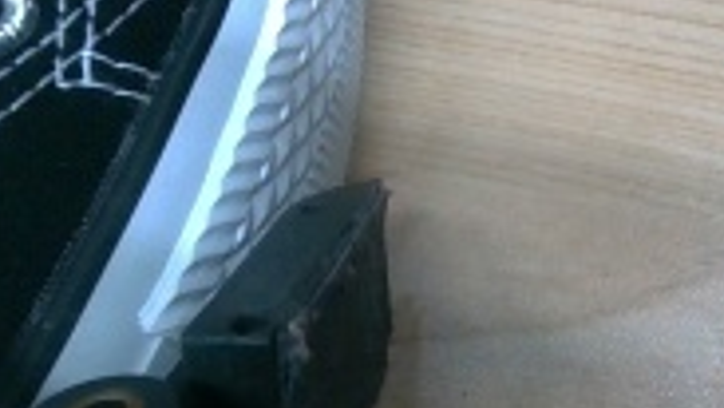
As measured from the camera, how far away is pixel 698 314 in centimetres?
10.6

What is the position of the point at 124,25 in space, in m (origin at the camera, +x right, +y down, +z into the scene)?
(-0.023, -0.018, 0.093)

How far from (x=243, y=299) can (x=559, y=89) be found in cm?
7.2

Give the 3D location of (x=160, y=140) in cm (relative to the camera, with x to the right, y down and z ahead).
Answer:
(-1.9, -0.6, 9.1)

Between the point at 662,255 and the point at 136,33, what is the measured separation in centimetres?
6.9

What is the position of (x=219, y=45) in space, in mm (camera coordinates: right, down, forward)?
(-14, -17, 96)

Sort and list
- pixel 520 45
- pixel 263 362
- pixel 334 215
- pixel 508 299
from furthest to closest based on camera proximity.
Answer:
1. pixel 520 45
2. pixel 508 299
3. pixel 334 215
4. pixel 263 362

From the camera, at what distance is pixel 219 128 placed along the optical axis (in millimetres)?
94

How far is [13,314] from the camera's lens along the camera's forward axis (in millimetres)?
82

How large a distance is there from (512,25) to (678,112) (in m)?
0.030

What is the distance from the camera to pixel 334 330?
7.5 cm

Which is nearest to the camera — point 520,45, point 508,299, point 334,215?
point 334,215

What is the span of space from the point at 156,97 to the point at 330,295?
3.1 centimetres

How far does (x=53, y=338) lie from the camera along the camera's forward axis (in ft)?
0.270

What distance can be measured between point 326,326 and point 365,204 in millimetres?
18

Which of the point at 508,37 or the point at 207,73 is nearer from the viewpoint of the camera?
the point at 207,73

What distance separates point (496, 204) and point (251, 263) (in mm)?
45

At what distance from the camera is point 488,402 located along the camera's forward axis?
0.106 meters

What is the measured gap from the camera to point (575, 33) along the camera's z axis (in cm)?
13.2

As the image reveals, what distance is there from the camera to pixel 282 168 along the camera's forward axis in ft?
0.317

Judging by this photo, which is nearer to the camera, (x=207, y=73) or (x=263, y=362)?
(x=263, y=362)

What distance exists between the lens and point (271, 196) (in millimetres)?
93
